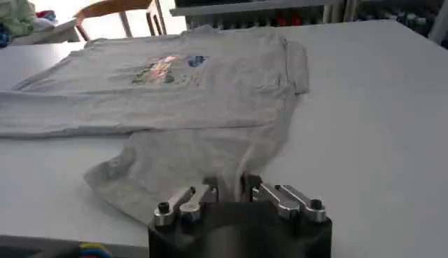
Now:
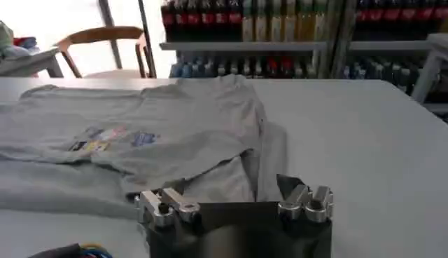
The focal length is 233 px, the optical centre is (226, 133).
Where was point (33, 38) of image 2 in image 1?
[52, 12]
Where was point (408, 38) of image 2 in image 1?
out of view
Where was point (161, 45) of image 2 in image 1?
[171, 11]
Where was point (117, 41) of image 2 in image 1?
[126, 12]
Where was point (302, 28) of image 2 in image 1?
out of view
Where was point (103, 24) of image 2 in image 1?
out of view
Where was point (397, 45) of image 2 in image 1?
out of view
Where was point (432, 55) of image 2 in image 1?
out of view
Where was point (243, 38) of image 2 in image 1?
out of view
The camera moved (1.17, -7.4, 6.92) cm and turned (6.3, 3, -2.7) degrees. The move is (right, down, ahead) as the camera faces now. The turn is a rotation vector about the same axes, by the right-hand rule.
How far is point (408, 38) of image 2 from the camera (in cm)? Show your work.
Same point in image 1: out of view, so can't triangulate
Depth by eye: about 110.4 cm
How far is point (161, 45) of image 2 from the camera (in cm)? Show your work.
Same point in image 1: (171, 11)
Lens distortion: small
Corrected for the turn = (171, 11) rotated by (-6.3, -3, 2.7) degrees = (166, 38)
Parallax in y = 38 - 45 = -7 px, too small to triangulate
Depth by eye: about 129.5 cm
